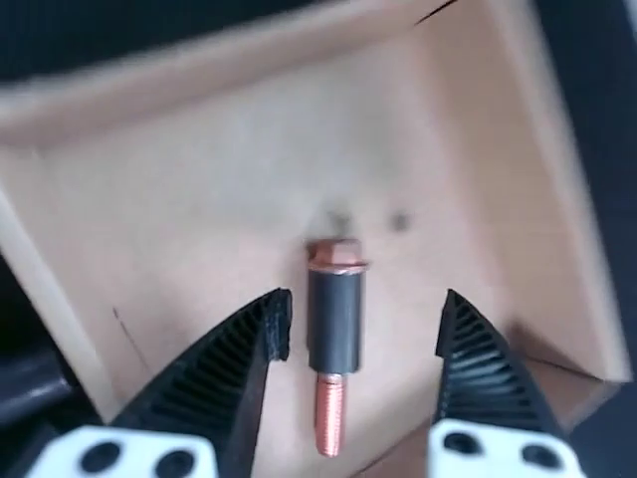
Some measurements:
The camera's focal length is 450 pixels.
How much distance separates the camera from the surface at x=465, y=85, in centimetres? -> 19.0
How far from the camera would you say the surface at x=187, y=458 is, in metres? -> 0.076
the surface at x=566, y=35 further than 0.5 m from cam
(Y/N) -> N
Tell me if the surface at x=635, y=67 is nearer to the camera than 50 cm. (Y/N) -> Y
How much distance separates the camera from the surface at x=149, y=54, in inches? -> 5.9
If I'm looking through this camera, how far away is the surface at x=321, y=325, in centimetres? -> 16.9
